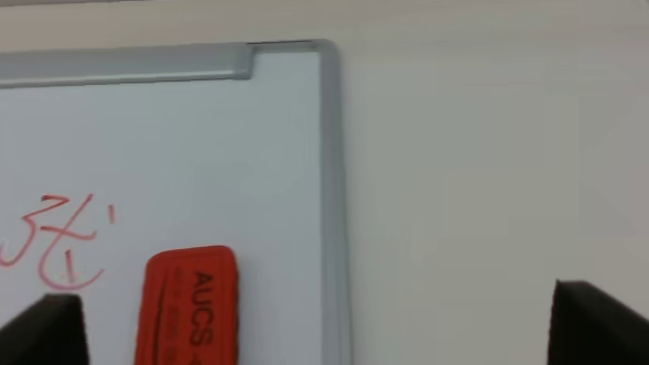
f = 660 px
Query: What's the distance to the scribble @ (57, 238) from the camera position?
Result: 46.8 cm
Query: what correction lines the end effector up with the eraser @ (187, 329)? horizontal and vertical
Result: Left by 6.5 cm / down by 16.6 cm
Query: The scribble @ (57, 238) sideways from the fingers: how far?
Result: Left by 17.0 cm
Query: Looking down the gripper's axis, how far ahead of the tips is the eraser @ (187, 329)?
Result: 21.7 cm
